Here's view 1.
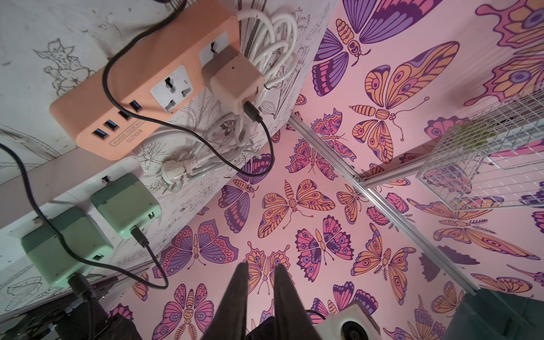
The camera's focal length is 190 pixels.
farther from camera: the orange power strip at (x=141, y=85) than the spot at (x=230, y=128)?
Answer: No
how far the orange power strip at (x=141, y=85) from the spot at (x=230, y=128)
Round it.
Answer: About 26 centimeters
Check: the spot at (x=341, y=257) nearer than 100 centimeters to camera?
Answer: Yes
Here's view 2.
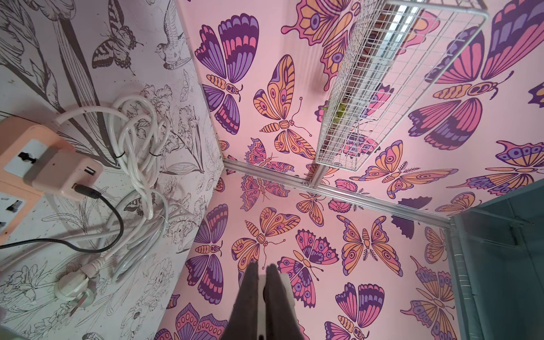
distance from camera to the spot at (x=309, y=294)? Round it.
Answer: About 66 centimeters
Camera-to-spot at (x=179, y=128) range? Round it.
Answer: About 46 centimeters
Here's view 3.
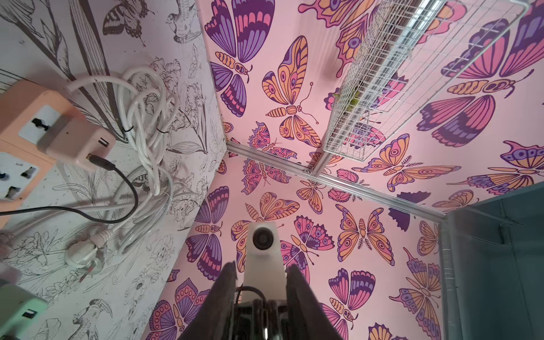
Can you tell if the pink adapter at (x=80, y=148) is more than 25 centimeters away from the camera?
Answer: No
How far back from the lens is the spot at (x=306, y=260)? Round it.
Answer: About 71 centimeters
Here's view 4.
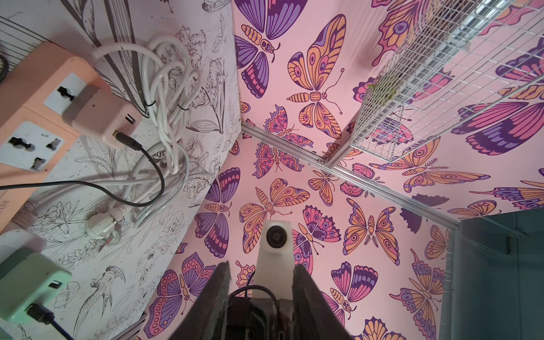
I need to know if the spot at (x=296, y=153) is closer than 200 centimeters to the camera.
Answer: Yes
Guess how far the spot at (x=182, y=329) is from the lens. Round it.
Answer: About 6 centimeters
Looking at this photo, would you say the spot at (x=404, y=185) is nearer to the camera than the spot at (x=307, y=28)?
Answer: No
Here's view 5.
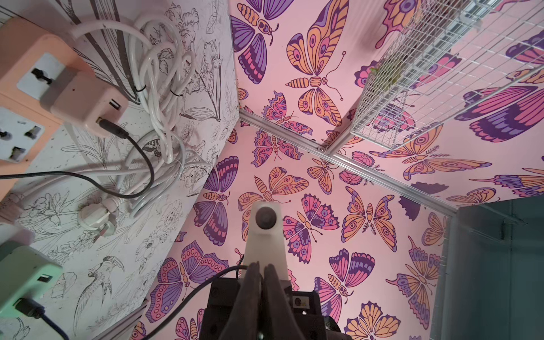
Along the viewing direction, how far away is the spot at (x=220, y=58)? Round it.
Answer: About 47 centimeters
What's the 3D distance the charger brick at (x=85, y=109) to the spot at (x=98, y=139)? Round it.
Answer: About 12 centimeters
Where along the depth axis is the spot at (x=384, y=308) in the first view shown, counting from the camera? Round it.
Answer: About 69 centimeters
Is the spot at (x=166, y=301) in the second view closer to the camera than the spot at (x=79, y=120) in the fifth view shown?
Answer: No
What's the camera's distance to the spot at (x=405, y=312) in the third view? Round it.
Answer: About 66 centimeters
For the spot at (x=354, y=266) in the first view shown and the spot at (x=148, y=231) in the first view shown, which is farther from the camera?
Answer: The spot at (x=354, y=266) in the first view shown
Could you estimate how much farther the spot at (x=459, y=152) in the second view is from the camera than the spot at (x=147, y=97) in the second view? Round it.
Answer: About 16 centimeters
